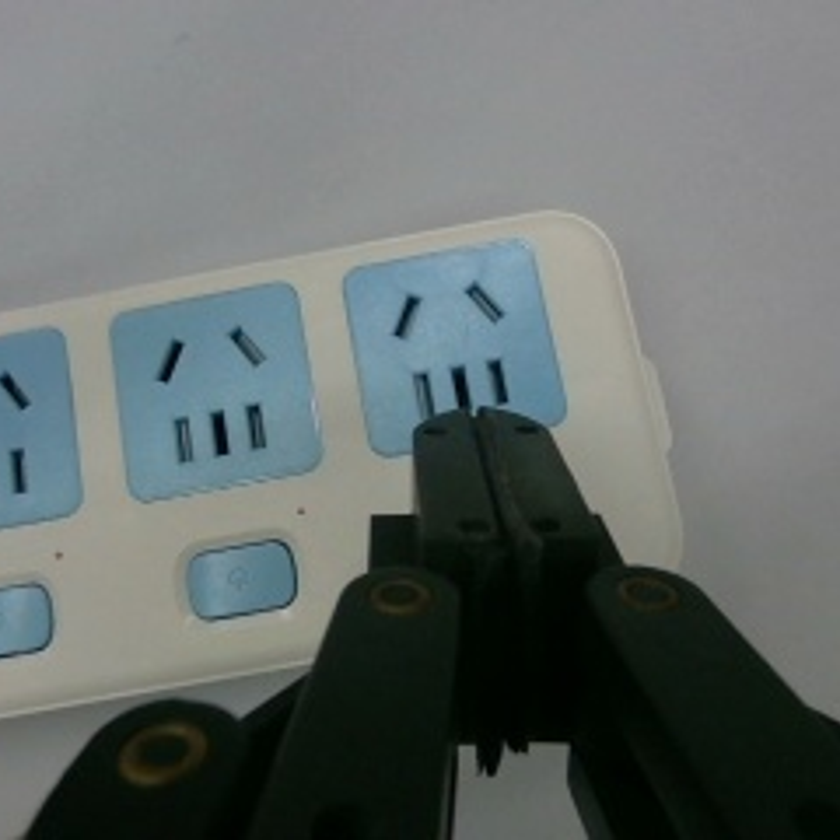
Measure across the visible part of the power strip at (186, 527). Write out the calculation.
Real span: about 6.8 cm
Edges: (142, 289), (215, 678)
Span in the image = sqrt((215 - 142)^2 + (678 - 289)^2) = 396 px
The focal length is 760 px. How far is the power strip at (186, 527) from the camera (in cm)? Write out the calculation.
Distance = focal length * real span / span in the image = 760 * 6.8 / 396 = 13.1 cm
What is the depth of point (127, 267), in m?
0.166
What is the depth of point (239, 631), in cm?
12.5
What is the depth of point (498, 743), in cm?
8.0
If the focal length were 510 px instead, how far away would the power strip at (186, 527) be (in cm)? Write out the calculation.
Distance = focal length * real span / span in the image = 510 * 6.8 / 396 = 8.8 cm
